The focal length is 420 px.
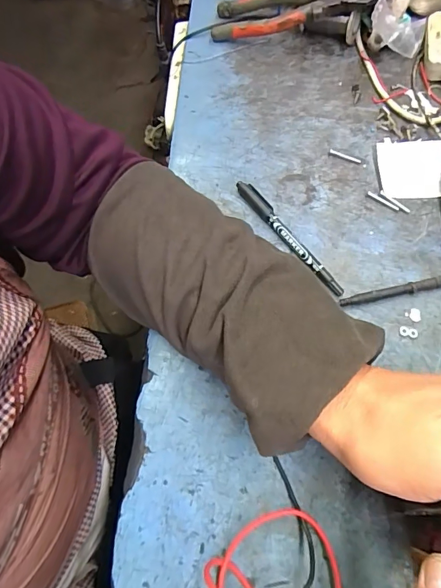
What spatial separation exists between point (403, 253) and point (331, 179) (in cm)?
9.7

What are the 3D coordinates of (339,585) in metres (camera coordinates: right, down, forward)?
(0.077, 0.183, 0.288)

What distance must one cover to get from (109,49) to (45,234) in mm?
1740

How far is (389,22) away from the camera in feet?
1.208

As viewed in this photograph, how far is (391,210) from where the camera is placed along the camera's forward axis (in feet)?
1.201

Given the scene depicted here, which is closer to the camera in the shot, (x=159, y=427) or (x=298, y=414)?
(x=298, y=414)

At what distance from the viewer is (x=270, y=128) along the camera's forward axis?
409 millimetres

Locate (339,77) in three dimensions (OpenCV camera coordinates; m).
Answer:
(0.130, -0.238, 0.423)

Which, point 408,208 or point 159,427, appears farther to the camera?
point 408,208

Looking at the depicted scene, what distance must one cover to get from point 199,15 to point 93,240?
1.162 ft

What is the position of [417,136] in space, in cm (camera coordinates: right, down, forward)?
(19.7, -15.7, 38.7)

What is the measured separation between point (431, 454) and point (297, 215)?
234 mm

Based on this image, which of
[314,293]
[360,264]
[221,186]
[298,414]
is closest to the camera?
[298,414]

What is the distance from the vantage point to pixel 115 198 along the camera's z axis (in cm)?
30.2

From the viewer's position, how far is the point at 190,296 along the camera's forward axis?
10.91 inches

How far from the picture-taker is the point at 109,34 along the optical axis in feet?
5.427

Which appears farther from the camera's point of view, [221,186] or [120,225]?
[221,186]

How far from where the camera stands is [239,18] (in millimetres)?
450

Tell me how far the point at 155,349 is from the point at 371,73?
363 mm

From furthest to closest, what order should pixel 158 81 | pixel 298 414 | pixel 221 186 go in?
pixel 158 81
pixel 221 186
pixel 298 414

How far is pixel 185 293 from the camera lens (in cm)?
27.7

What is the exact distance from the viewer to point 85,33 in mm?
1685

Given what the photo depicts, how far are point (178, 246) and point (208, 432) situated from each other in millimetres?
141
